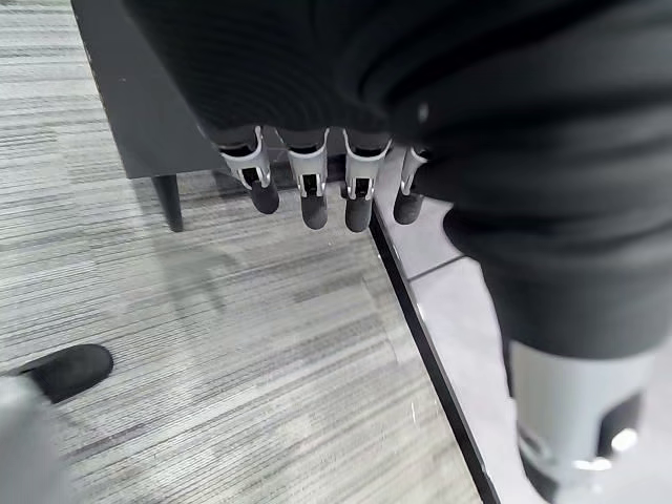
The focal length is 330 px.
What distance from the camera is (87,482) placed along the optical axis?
469 mm

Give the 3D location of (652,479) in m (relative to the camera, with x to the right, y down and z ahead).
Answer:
(0.395, 0.264, 0.415)

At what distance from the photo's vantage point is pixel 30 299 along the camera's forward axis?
496 millimetres

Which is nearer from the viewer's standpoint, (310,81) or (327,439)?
(310,81)

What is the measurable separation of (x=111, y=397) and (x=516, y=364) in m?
0.61

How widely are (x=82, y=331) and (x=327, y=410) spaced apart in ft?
1.40

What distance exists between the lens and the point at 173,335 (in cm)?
55.8

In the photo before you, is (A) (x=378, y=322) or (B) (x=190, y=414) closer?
(B) (x=190, y=414)

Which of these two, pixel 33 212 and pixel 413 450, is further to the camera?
pixel 413 450

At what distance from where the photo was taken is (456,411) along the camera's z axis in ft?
2.31

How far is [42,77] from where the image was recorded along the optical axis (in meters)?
0.57

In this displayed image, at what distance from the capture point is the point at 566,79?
44mm

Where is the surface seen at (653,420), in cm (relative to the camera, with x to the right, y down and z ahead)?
(37.9, 18.0, 40.0)

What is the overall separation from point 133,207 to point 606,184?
0.68 metres

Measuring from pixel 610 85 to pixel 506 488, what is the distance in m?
0.79

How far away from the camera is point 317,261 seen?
0.70 meters

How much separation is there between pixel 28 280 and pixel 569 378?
681mm

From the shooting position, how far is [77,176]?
1.835 ft

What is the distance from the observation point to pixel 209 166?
0.36 m

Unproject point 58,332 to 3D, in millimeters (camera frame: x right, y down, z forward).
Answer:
(-434, 90, 500)

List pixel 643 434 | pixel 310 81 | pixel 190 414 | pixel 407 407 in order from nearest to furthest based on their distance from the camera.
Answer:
pixel 310 81
pixel 643 434
pixel 190 414
pixel 407 407

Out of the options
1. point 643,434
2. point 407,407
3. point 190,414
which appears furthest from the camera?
point 407,407
